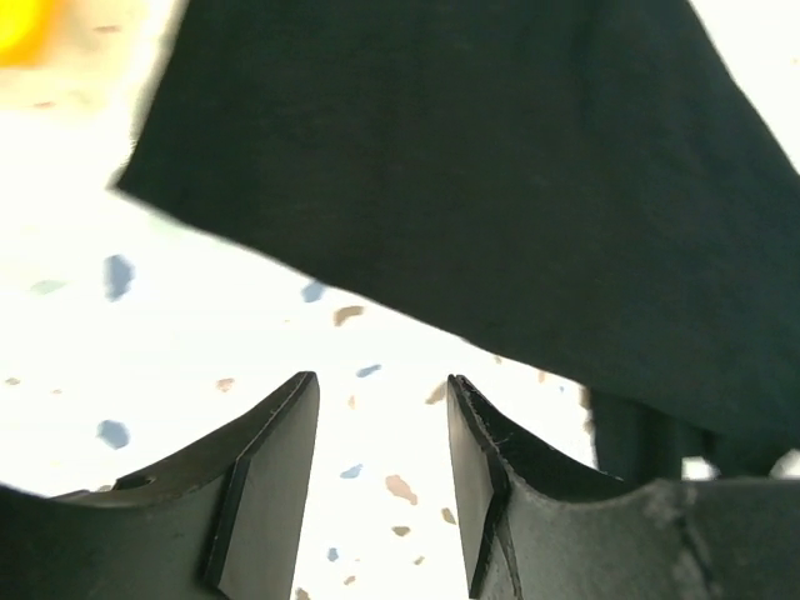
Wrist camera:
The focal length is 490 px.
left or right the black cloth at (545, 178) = Right
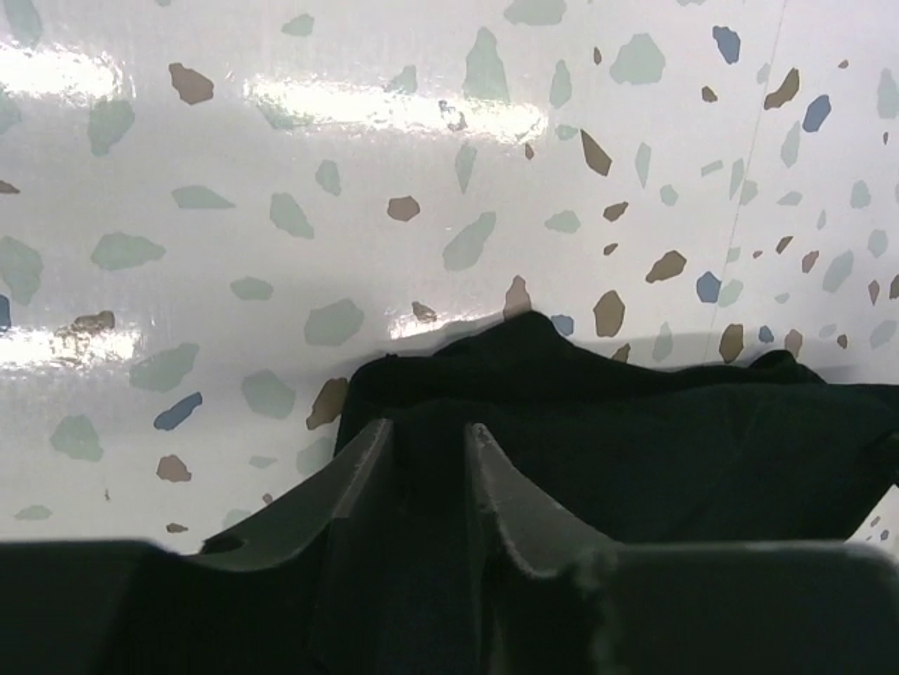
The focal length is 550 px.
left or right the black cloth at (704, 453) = Right
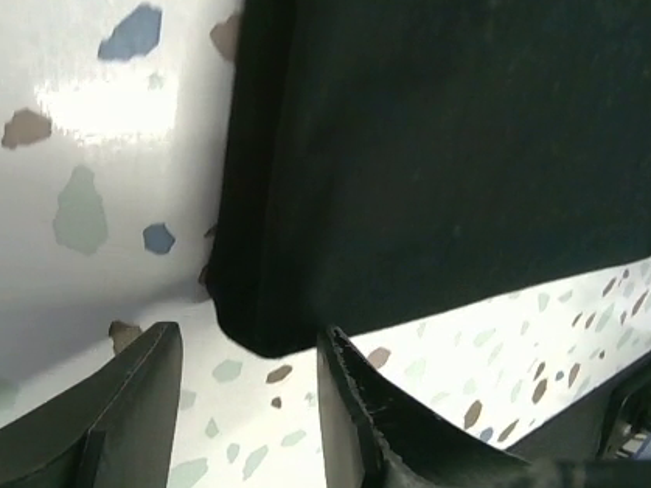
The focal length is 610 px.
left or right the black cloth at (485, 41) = Right
